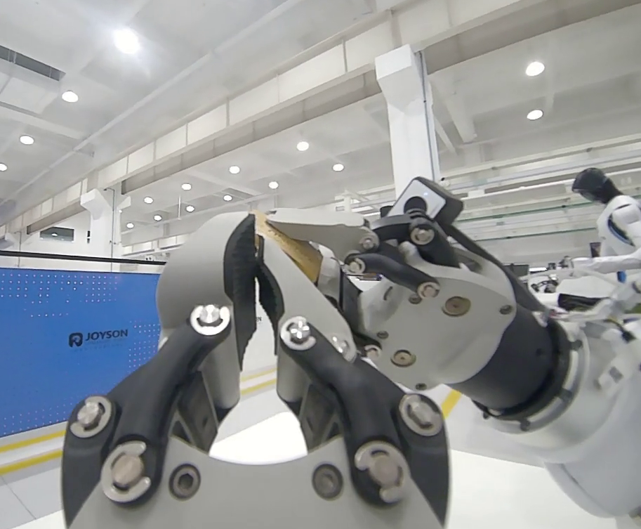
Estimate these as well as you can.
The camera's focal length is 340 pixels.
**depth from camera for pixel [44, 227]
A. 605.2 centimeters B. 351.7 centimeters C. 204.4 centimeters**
A

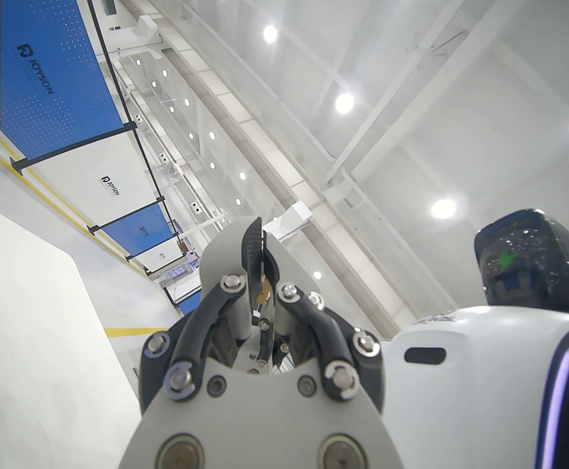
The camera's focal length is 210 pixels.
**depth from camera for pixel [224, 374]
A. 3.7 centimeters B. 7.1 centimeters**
B

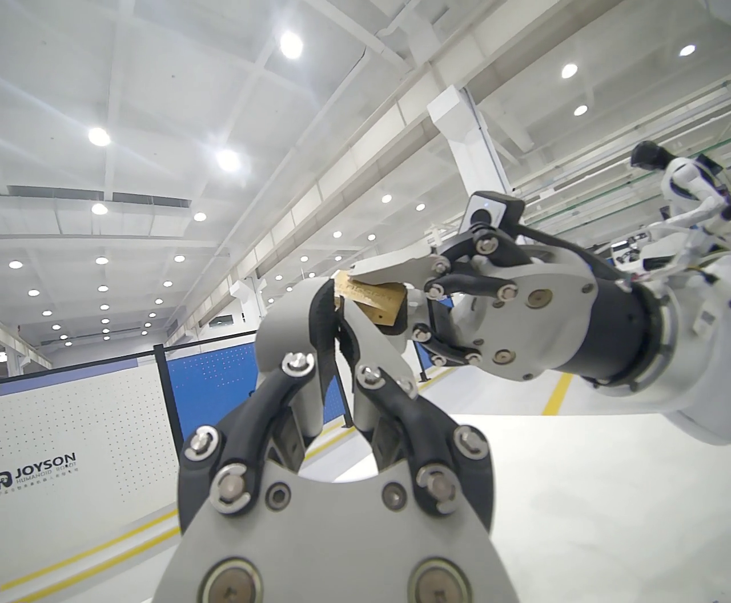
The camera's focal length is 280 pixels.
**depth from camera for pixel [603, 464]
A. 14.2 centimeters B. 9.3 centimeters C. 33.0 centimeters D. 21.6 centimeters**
C

